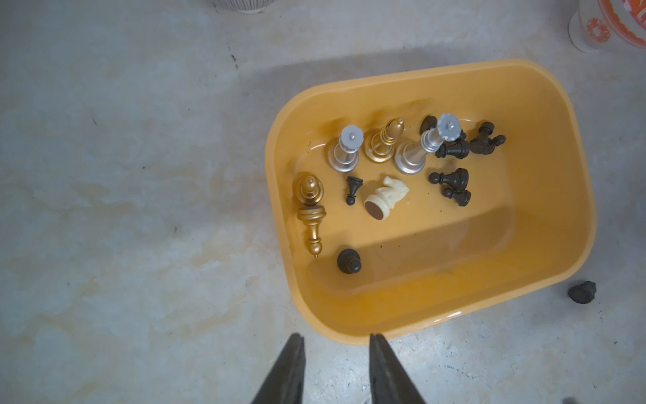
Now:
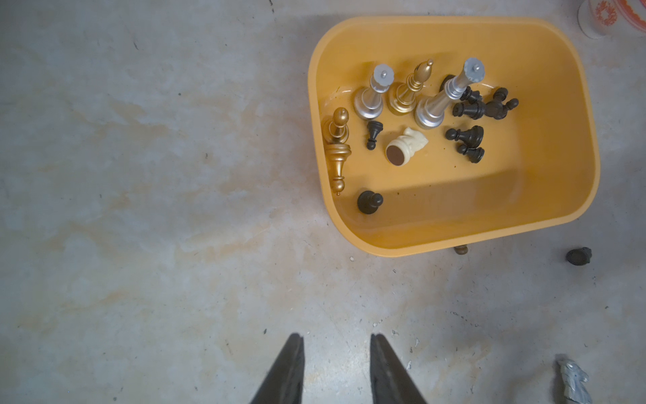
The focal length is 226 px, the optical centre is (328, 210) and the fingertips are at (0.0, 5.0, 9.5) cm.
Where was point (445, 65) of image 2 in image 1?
[423, 109]
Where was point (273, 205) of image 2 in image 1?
[248, 273]
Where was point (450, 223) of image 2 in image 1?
[439, 274]
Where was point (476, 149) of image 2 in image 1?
[462, 192]
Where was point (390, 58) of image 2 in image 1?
[362, 111]
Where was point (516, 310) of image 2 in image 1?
[516, 356]
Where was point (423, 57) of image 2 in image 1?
[396, 107]
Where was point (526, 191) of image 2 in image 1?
[520, 231]
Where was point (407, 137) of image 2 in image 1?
[386, 189]
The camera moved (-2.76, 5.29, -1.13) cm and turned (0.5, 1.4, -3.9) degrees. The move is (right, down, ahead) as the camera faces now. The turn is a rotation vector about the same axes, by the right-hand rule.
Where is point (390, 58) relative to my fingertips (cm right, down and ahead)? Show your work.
Same point in image 1: (362, 111)
Lens distortion: small
Without the rotation = (362, 111) rotated by (-0.5, -1.4, 3.9) degrees = (363, 116)
Disparity in y = 116 - 58 = 58 px
Pixels from centre = 116 - 210 = -94 px
Depth = (focal length * move down - pixels from centre * move ahead) / disparity = (226 * 5.29 - (-94) * (-1.13)) / 58 = (1195.54 - 106.22) / 58 = 1089.32 / 58 = 18.8 cm
Right of the camera ≈ 5.2 cm
Down from the camera ≈ -11.9 cm
From the fingertips = (right, down, depth) - fingertips = (5.2, -11.9, 18.8) - (0.0, 5.0, 9.5) = (5.2, -16.9, 9.3) cm
Is that point where the fingertips would close? no
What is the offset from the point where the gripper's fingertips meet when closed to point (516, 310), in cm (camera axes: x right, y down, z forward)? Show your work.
Same point in image 1: (516, 356)
Lens distortion: small
Without the rotation = (516, 356) rotated by (-0.5, -1.4, 3.9) degrees = (498, 368)
Disparity in y = 368 - 310 = 58 px
Pixels from centre = 368 - 210 = 158 px
Depth = (focal length * move down - pixels from centre * move ahead) / disparity = (226 * 5.29 - 158 * (-1.13)) / 58 = (1195.54 - (-178.54)) / 58 = 1374.08 / 58 = 23.7 cm
Right of the camera ≈ 19.7 cm
Down from the camera ≈ 9.8 cm
From the fingertips = (right, down, depth) - fingertips = (19.7, 9.8, 23.7) - (0.0, 5.0, 9.5) = (19.7, 4.8, 14.2) cm
Is that point where the fingertips would close? no
